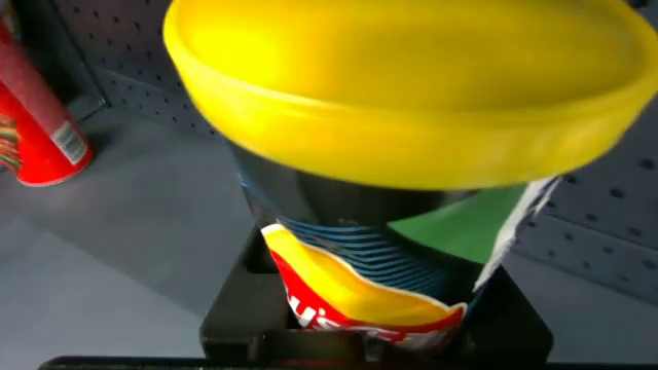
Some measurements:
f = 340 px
<question>Work out how far point x=92, y=291 is from the camera's viewpoint. Use meters. Roughly is fine.</question>
<answer>0.25</answer>
<question>Of point x=53, y=238 and point x=74, y=24, which lies nearer to the camera?</question>
<answer>point x=53, y=238</answer>
<question>What's the camera depth reading for point x=561, y=283, in meters? Roughly is fine.</question>
<answer>0.27</answer>
